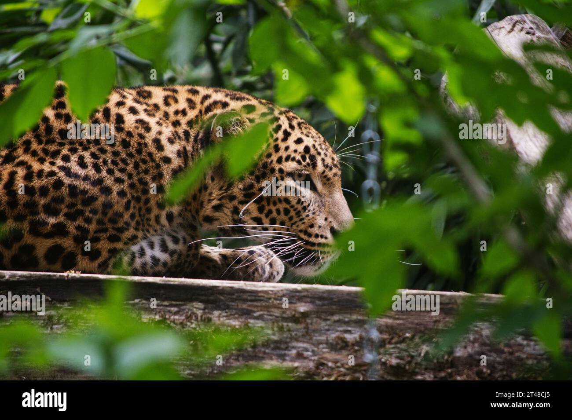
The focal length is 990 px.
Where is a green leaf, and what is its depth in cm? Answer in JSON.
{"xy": [89, 79], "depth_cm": 93.4}
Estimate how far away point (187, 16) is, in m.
0.874
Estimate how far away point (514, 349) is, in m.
1.304
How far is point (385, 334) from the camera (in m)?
1.324
